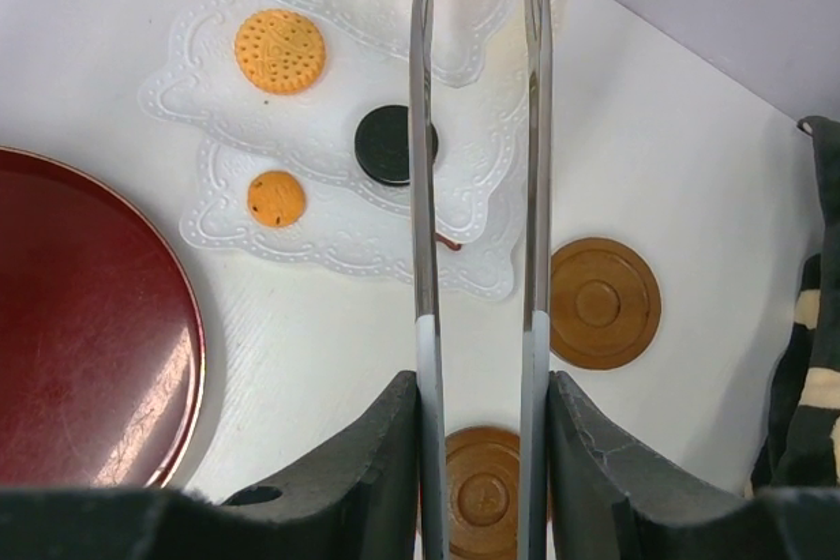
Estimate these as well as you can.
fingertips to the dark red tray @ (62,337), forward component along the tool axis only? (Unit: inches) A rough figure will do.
Looking down the gripper's axis, the fingertips are behind the dark red tray @ (62,337) by 7 inches.
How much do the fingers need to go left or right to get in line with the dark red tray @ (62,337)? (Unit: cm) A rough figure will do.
The sideways correction needed to align the end effector with the dark red tray @ (62,337) is 30 centimetres to the left.
